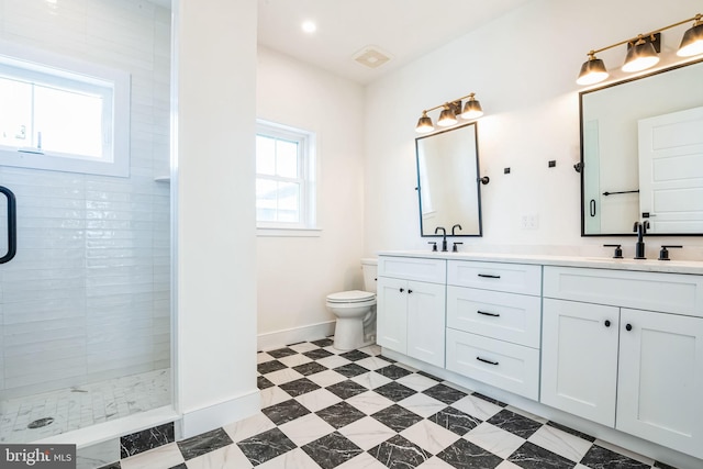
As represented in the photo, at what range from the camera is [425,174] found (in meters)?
2.98

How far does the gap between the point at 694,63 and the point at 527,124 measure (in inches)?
32.5

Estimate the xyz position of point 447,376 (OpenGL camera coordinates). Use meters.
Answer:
(0.66, -0.97, -2.27)

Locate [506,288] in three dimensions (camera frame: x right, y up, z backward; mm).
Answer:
(907, -314, -1926)

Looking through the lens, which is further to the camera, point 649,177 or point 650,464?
point 649,177

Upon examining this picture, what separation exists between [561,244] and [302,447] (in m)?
1.94

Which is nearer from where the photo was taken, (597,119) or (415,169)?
(597,119)

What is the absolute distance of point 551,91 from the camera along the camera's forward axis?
2203 mm

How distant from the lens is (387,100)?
3.38 m

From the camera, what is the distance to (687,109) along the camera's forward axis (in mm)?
1694

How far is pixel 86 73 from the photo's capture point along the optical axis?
210 cm

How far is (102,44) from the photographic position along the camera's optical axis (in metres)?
2.18

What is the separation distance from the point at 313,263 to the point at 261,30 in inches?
80.4

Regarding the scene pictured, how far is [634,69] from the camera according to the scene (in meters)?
1.79

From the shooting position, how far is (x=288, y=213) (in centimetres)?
317

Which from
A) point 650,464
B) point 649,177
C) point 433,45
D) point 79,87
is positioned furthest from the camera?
point 433,45

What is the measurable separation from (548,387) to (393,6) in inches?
104

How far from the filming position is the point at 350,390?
2115mm

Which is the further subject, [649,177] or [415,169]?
[415,169]

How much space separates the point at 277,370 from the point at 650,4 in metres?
3.22

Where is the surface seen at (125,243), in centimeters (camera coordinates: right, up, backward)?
(-155, -6, -227)

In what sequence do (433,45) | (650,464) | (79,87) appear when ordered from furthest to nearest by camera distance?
(433,45) > (79,87) > (650,464)

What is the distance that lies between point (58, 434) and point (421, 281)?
214 cm
